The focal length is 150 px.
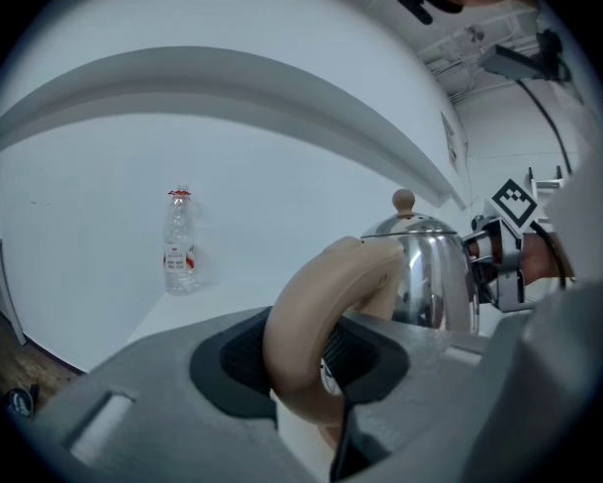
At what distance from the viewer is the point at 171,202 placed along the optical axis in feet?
1.144

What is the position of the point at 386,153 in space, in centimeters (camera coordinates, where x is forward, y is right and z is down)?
(68.1, 46.3, -47.6)

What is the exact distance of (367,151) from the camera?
625 mm

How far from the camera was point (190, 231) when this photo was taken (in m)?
0.395

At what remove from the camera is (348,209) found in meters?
0.618

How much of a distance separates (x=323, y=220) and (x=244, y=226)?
0.971ft

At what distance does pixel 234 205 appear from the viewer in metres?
0.440

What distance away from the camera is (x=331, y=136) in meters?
0.538

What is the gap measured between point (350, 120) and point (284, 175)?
1.287 feet

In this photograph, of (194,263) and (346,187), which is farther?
(346,187)

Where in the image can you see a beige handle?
(312, 317)

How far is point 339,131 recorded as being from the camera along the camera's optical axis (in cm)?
54.9

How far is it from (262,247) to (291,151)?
0.357 m

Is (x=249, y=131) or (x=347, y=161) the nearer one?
(x=249, y=131)

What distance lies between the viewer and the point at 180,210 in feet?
1.199

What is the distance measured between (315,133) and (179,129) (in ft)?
1.602

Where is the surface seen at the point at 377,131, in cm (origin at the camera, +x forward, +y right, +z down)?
(54.0, 34.4, -49.8)

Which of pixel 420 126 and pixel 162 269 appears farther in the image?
pixel 420 126
